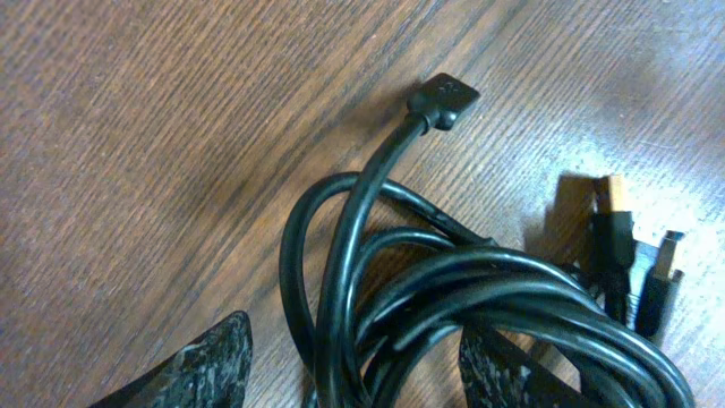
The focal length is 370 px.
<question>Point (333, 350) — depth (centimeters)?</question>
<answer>8.1 centimeters</answer>
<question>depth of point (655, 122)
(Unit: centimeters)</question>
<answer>13.3 centimeters</answer>
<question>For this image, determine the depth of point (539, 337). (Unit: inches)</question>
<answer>3.8 inches</answer>
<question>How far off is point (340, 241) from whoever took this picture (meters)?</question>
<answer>0.078 meters</answer>
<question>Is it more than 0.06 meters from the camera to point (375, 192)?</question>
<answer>Yep</answer>
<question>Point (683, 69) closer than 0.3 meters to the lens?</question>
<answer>Yep</answer>
